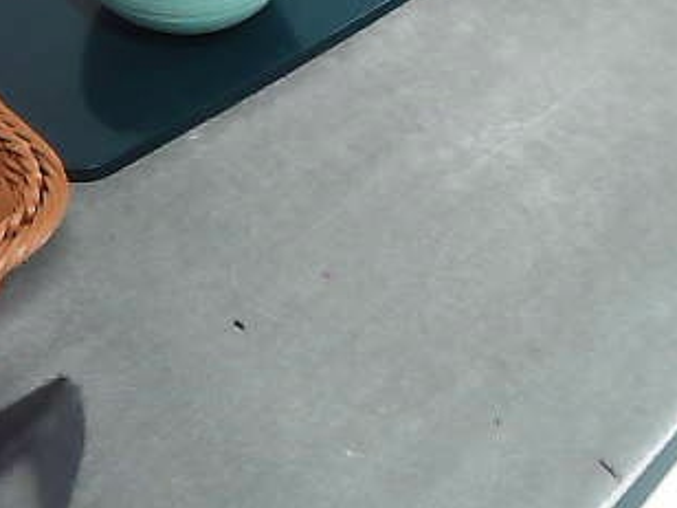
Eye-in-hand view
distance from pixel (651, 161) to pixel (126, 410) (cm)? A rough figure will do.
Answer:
approximately 27 cm
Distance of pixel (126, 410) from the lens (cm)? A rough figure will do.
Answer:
approximately 40 cm
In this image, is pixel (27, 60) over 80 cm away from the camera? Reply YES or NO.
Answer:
NO
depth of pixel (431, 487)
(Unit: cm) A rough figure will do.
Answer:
approximately 38 cm
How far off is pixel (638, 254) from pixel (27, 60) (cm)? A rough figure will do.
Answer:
approximately 31 cm
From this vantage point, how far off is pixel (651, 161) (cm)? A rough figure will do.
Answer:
approximately 48 cm
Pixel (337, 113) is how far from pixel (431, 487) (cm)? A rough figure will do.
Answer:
approximately 19 cm
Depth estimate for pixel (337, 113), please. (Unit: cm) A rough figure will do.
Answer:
approximately 49 cm
